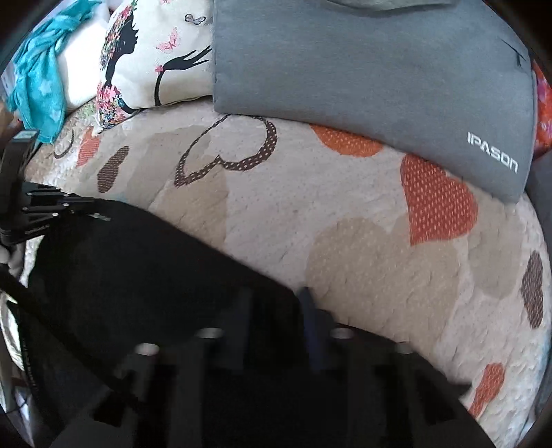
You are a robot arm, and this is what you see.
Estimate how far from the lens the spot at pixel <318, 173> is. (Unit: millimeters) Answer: 163mm
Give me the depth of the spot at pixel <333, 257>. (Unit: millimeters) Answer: 133mm
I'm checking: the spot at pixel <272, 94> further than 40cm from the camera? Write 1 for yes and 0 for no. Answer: 0
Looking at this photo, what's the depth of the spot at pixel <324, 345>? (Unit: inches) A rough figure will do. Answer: 3in
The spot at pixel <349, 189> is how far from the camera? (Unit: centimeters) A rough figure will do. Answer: 15cm
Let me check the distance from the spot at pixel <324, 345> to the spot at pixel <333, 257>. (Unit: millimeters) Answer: 67mm
